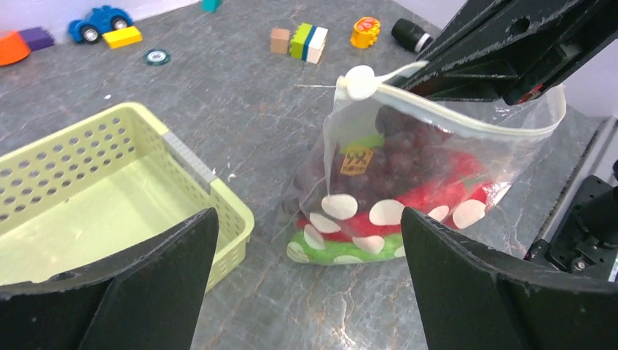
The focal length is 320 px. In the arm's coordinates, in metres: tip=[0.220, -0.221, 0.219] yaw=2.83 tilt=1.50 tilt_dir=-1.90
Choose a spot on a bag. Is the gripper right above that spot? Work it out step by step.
Bag: pixel (419, 153)
Spot straight below the gripper: (285, 314)
Error right in the image ~ 0.069 m
Error up in the image ~ 0.051 m
Image right, in the arm's axes = (cos(yaw), sin(yaw)) = (cos(2.83), sin(2.83)) = (-0.952, 0.307)
Image up, in the arm's axes = (-sin(yaw), cos(yaw)) = (-0.307, -0.952)
Move = error right * image right + error up * image up = 0.069 * (-0.952, 0.307) + 0.051 * (-0.307, -0.952) = (-0.081, -0.027) m
Goal = tip + move = (0.220, -0.221) + (-0.081, -0.027) = (0.139, -0.248) m
Length of the move = sqrt((-0.081)**2 + (-0.027)**2) = 0.085 m
Lined up (within 0.02 m)? 0.085 >= 0.02, so no
